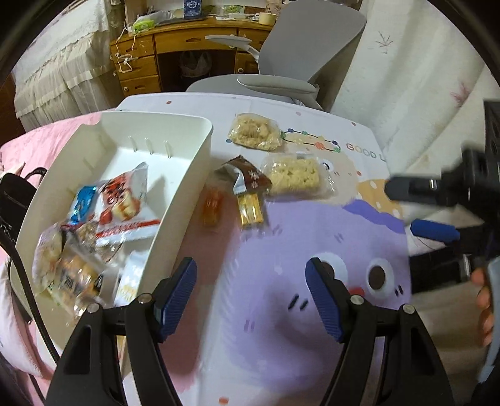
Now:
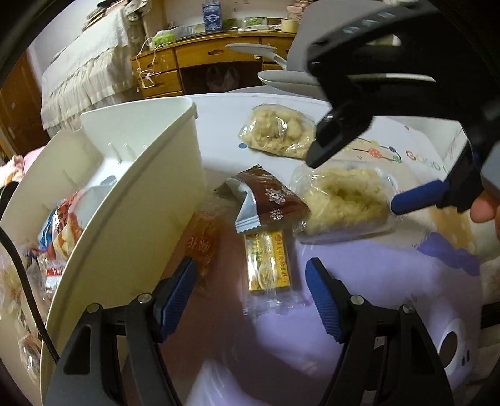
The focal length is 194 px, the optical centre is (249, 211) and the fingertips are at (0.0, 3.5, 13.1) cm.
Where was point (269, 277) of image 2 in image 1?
[252, 216]
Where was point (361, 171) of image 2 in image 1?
[304, 160]
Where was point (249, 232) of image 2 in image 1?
[240, 194]
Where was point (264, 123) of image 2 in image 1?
[244, 127]
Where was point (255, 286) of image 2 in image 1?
[245, 221]
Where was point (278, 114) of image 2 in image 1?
[254, 121]
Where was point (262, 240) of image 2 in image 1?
[247, 198]
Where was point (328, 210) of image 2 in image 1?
[282, 182]
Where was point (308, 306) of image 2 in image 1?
[273, 235]
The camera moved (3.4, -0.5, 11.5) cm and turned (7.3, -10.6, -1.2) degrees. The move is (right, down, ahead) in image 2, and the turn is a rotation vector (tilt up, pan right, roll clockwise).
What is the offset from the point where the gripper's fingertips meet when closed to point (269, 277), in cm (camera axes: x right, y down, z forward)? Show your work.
Same point in image 1: (252, 216)
Lens distortion: too large to triangulate
Estimated depth ≈ 11.6 cm
Right of the camera ≈ 1.3 cm
Down from the camera ≈ 4.1 cm
From the fingertips = (right, down, depth) - fingertips = (1.3, 4.1, 11.6) - (0.0, 3.5, 13.1) = (1.3, 0.6, -1.5) cm
Between the fingers? yes
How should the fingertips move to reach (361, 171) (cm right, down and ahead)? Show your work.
Same point in image 1: (304, 160)
Lens distortion: too large to triangulate
Estimated depth ≈ 14.5 cm
Right of the camera ≈ 9.8 cm
Down from the camera ≈ -3.5 cm
From the fingertips = (right, down, depth) - fingertips = (9.8, -3.5, 14.5) - (0.0, 3.5, 13.1) = (9.8, -7.0, 1.4) cm
Between the fingers? no
